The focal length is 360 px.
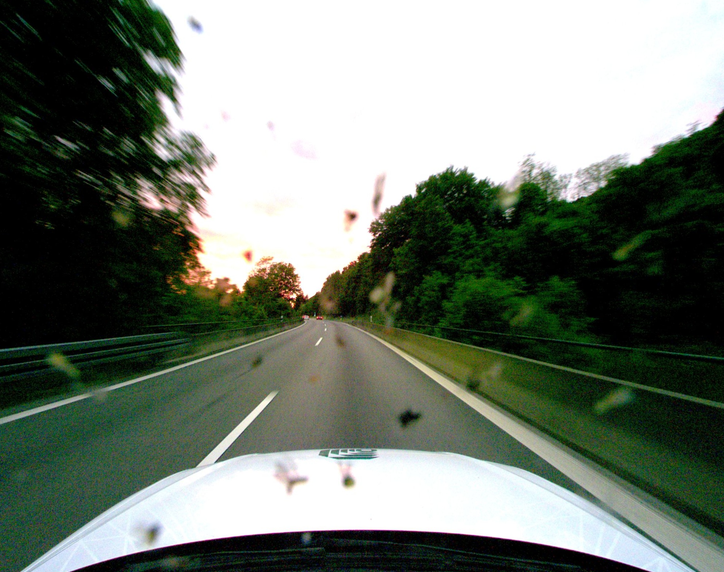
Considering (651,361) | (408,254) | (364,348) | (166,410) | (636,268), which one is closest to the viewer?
(166,410)

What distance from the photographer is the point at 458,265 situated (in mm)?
41505

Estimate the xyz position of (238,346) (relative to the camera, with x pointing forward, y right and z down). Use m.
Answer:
(17.29, -6.21, 3.00)

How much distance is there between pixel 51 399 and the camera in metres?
6.39

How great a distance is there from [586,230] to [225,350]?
45340 mm

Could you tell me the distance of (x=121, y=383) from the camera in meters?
8.00

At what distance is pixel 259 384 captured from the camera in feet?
25.7

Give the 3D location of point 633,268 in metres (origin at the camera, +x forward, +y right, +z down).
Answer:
(40.03, 28.89, -1.72)

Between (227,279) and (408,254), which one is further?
(408,254)

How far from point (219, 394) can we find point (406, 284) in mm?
41931

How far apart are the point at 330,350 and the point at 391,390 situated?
8.55 metres

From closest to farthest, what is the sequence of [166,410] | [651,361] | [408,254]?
[166,410] < [651,361] < [408,254]

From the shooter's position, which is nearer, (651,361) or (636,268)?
(651,361)

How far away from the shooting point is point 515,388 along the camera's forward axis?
584 cm

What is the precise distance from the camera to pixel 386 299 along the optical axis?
2662 inches

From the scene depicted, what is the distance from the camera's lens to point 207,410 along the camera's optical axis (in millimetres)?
5593

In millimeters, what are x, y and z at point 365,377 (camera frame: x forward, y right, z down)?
(8730, 70, 2266)

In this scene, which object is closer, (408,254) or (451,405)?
(451,405)

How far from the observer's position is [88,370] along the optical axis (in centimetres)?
865

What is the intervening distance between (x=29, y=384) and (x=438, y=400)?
29.3 feet

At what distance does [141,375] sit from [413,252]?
44.3 meters

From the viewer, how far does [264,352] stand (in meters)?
14.9

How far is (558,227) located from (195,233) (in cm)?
3991
